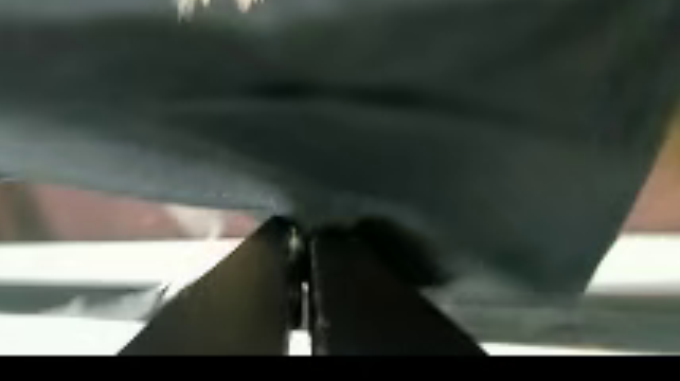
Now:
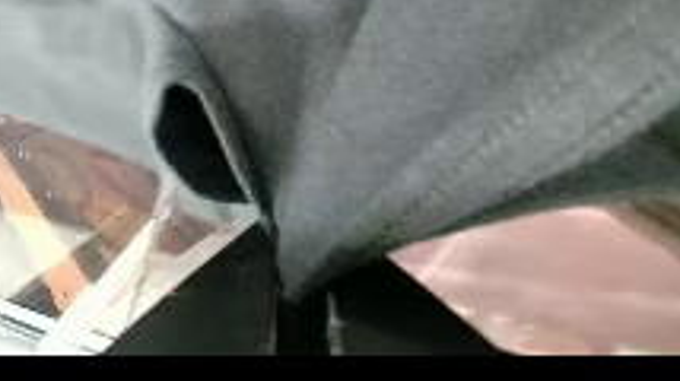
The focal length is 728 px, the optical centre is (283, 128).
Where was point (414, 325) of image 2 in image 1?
on the gripper
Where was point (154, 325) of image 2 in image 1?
on the gripper
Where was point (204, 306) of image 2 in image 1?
on the gripper
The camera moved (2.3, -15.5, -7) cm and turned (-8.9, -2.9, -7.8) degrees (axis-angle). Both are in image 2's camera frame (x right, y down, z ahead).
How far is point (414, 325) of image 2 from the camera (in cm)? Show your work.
Same point in image 1: it moves with the camera, so can't triangulate
Depth by eye: about 12.9 cm
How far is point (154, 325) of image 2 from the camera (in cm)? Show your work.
Same point in image 1: it moves with the camera, so can't triangulate
Depth by eye: about 12.9 cm
